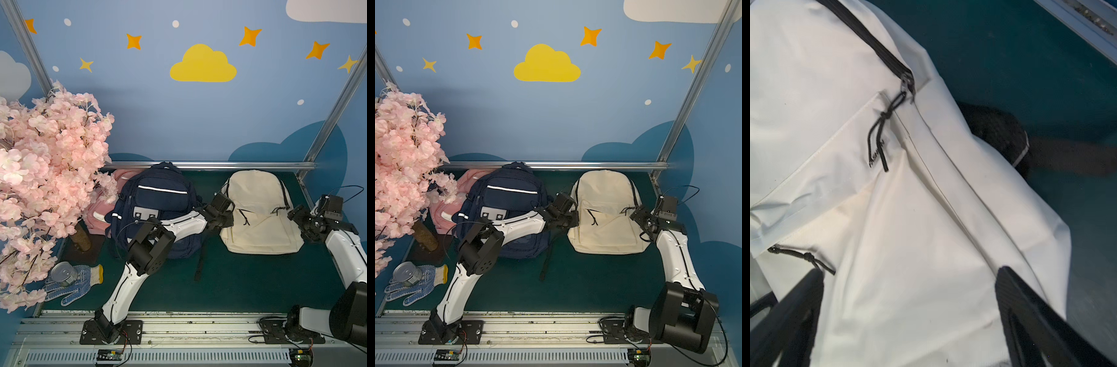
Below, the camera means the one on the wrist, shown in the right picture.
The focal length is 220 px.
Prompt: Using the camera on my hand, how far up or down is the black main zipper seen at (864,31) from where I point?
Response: 10.1 cm up

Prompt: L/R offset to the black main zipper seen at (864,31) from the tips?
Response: 4.5 cm left

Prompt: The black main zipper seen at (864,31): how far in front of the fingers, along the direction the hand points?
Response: 18.1 cm

